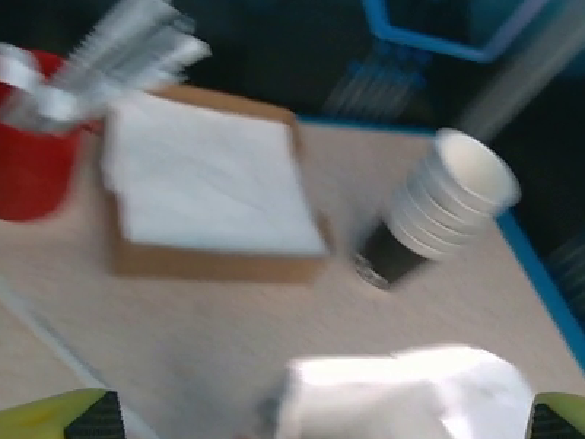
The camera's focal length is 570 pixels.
**Estimate the distance from the camera to point column 372, row 115.
A. 27 centimeters
B. 85 centimeters
C. 47 centimeters
D. 15 centimeters**
B

**Tell me which of point column 228, row 201 and point column 455, row 419 sits nearer to the lens.
A. point column 228, row 201
B. point column 455, row 419**
B

**Give the range difference of point column 261, row 37 relative to point column 387, row 394.
A. 66 centimeters
B. 127 centimeters
C. 35 centimeters
D. 18 centimeters**
C

**Where along the depth axis is point column 521, row 83, counting from the camera?
A. 121 centimeters
B. 86 centimeters
C. 172 centimeters**
B

**What distance separates point column 124, row 129 from the camera?
A. 56 centimeters
B. 40 centimeters**
A

**how far is point column 455, row 419 from point column 521, row 83 in real life
A. 47 centimeters
B. 70 centimeters
C. 106 centimeters**
B

**dist point column 124, row 129 to point column 372, row 115?
A. 41 centimeters
B. 27 centimeters**
A

